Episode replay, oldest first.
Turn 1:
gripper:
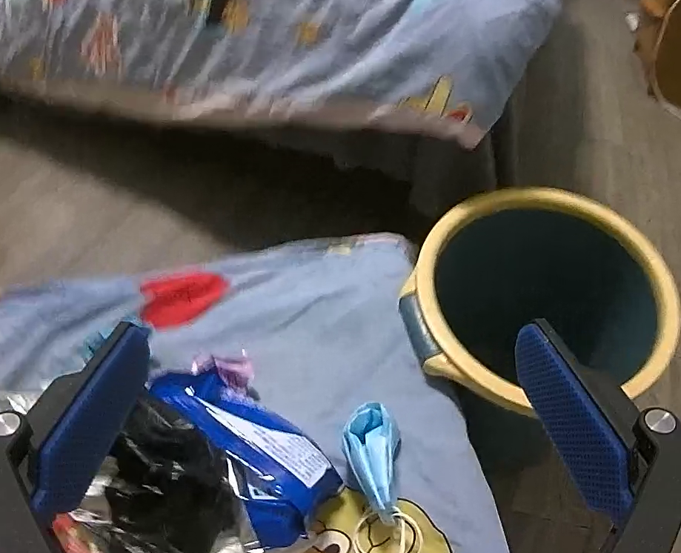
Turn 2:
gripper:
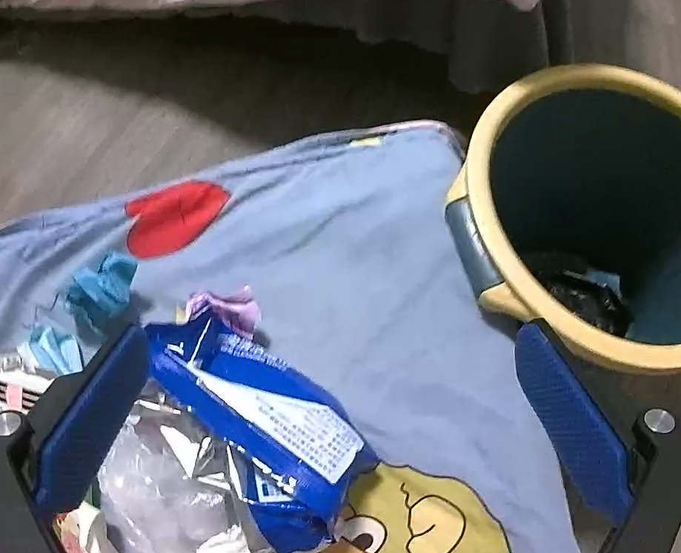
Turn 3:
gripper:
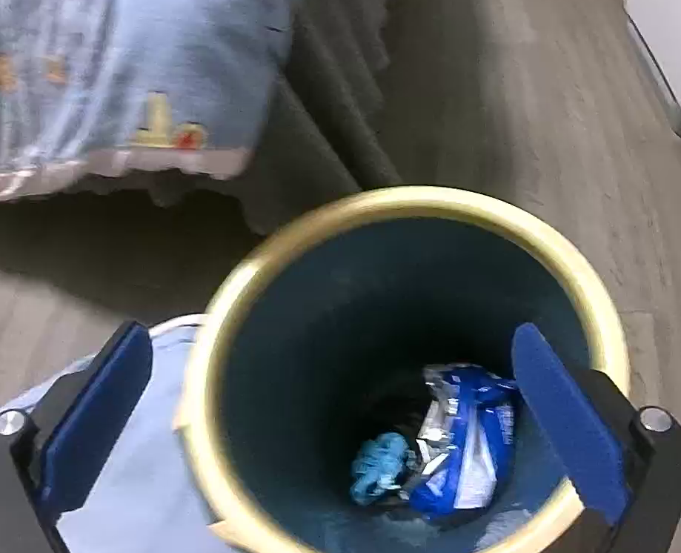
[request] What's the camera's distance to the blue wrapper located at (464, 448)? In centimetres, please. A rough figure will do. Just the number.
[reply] 39
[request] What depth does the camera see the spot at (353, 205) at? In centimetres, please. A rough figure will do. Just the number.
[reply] 32
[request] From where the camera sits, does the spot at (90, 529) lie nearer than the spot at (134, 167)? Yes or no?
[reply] yes
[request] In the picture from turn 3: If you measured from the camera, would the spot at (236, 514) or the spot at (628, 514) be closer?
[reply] spot at (628, 514)
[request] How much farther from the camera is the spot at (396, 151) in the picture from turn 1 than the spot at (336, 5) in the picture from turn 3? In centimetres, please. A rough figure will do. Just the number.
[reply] 20
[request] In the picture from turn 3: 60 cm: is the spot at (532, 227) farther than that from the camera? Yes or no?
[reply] no
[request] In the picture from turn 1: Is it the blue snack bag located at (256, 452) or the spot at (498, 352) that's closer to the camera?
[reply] blue snack bag located at (256, 452)
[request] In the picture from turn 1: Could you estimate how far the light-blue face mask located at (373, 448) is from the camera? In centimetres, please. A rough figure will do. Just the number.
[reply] 29
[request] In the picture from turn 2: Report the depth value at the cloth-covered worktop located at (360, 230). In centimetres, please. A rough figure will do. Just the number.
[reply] 31
